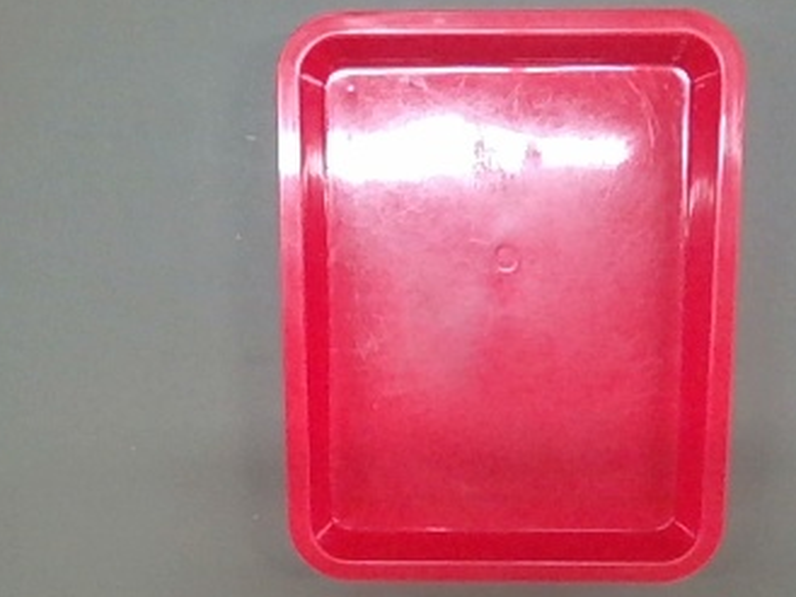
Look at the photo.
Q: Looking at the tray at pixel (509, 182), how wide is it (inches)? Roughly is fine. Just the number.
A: 10
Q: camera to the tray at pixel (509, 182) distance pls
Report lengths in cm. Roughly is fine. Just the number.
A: 56
